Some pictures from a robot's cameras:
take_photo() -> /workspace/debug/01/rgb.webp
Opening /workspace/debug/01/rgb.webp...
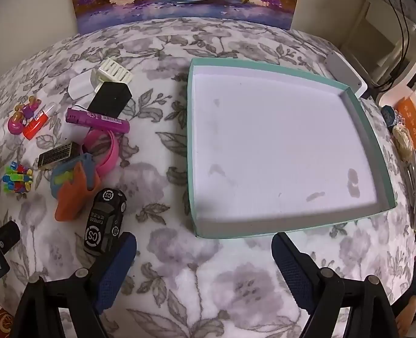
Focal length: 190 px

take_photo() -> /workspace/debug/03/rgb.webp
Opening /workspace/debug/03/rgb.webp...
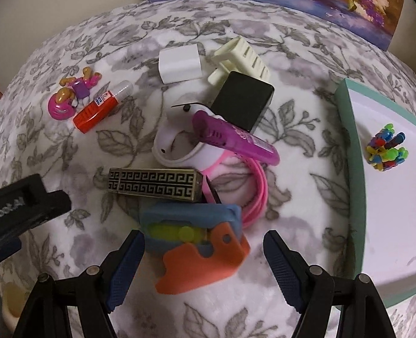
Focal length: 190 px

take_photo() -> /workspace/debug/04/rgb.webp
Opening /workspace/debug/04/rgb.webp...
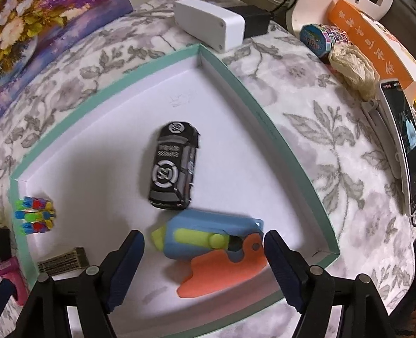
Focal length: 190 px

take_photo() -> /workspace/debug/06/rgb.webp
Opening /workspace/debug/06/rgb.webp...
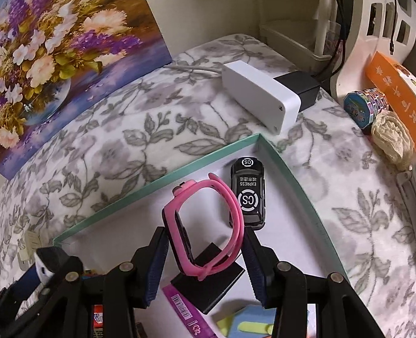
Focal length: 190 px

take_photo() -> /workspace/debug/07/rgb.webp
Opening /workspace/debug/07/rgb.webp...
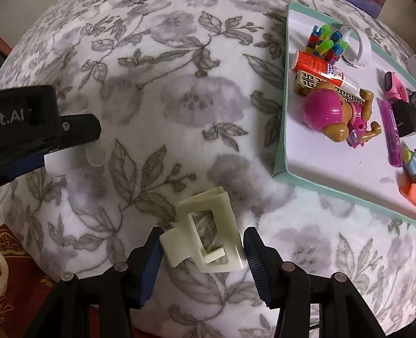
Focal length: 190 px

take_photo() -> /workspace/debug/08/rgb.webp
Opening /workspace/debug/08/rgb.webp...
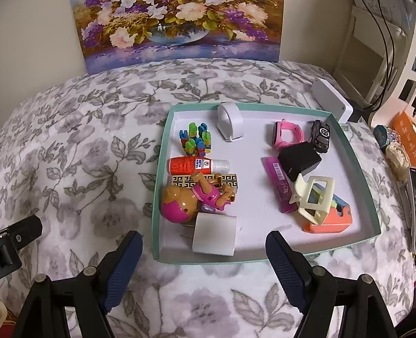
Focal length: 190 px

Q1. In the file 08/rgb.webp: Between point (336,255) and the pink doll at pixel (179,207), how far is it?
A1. 20.4 cm

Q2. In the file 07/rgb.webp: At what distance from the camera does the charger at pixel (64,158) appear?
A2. 9.7 cm

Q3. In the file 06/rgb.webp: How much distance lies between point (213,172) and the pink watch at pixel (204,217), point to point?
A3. 5.0 cm

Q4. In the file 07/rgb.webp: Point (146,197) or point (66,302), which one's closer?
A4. point (66,302)

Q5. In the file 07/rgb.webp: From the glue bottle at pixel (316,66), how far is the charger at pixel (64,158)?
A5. 21.8 cm

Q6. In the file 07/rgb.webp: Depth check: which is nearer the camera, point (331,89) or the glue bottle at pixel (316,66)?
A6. point (331,89)

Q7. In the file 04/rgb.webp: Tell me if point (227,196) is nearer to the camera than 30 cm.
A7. yes

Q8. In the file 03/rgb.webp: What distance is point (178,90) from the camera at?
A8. 18.0 cm

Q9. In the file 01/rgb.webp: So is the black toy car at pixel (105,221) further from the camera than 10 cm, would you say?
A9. yes

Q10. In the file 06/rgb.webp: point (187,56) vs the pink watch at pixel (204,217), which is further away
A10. point (187,56)

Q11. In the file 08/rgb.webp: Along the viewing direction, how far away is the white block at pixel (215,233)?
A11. 17.5 cm

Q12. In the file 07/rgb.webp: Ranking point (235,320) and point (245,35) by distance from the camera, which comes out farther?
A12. point (245,35)

